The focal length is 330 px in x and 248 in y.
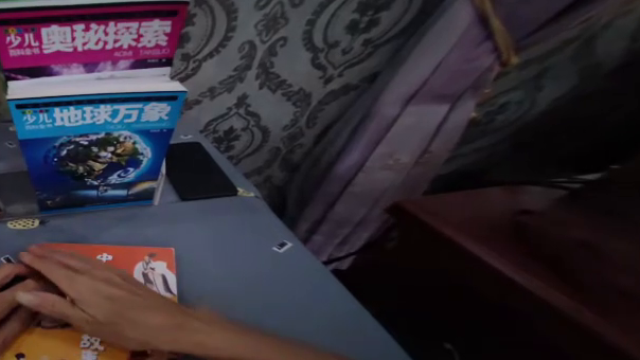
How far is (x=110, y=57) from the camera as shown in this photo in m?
0.259

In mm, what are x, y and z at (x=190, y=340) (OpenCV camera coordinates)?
(-66, 142, 219)

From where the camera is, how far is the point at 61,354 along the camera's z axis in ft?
0.652

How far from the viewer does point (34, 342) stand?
0.635 ft

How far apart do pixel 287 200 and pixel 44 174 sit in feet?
3.039

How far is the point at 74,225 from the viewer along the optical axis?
1.069 ft

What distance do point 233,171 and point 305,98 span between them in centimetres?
42.6

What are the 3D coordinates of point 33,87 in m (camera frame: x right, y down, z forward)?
(-0.197, -0.110, 0.219)

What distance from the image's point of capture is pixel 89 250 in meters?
0.289

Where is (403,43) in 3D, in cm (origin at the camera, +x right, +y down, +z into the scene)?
(12.7, -33.6, 89.8)

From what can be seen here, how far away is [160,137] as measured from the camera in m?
0.317

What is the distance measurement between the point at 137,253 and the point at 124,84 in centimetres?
21.4

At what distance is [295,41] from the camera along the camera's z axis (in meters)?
0.755

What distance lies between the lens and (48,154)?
0.260m

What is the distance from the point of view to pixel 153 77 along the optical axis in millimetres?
293
